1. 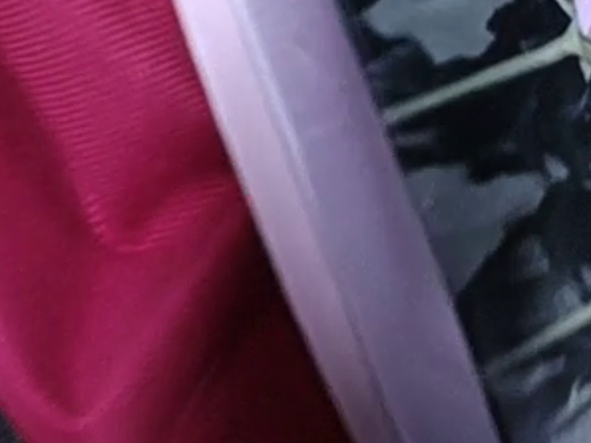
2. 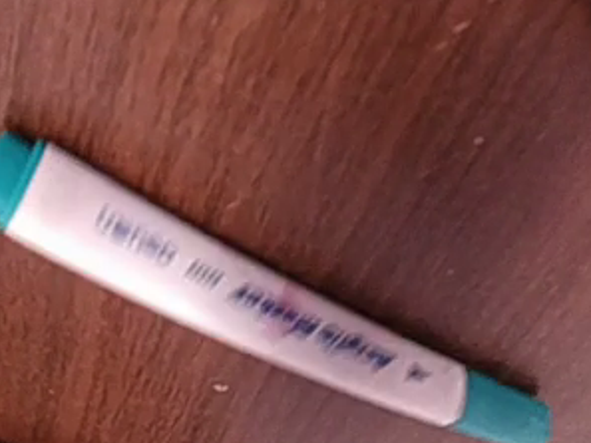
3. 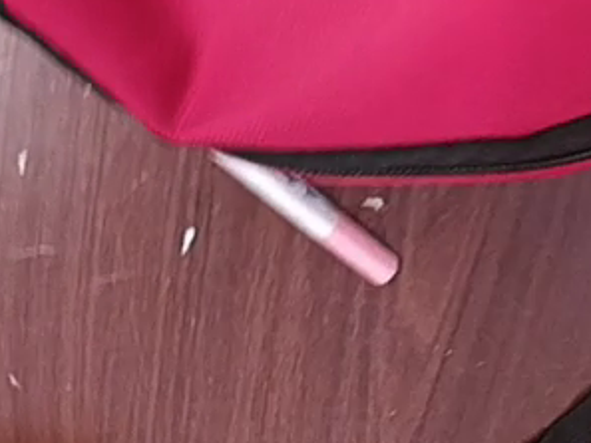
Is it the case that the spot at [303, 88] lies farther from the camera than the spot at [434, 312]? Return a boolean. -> False
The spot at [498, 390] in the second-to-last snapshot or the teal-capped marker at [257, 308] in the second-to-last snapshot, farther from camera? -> spot at [498, 390] in the second-to-last snapshot
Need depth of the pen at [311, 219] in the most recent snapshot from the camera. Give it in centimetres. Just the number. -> 23.4
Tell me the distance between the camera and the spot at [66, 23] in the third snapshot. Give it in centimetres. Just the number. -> 11.2
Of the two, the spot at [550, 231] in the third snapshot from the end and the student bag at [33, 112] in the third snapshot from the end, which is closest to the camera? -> spot at [550, 231] in the third snapshot from the end
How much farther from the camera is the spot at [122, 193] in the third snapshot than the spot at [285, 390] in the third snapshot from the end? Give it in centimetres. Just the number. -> 11.0
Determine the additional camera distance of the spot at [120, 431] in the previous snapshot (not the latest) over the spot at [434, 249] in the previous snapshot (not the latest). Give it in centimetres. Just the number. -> 3.3
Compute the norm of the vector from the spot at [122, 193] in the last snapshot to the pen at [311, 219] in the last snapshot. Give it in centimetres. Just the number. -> 6.6
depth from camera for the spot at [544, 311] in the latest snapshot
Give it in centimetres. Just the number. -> 27.4
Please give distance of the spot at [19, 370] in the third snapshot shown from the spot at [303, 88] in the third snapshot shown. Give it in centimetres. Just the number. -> 18.7
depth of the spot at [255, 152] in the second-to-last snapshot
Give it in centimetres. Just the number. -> 9.2
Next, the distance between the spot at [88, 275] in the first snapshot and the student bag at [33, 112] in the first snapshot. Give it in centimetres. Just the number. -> 2.7
